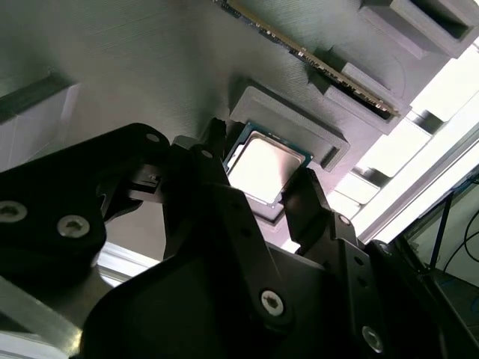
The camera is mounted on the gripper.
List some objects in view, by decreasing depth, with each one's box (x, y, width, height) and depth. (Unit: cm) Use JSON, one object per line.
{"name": "gray plastic holder", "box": [230, 83, 120, 88], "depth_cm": 13.3}
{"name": "gray plastic holder", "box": [310, 50, 102, 85], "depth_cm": 13.0}
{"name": "gray plastic holder", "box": [360, 0, 119, 58], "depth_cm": 10.8}

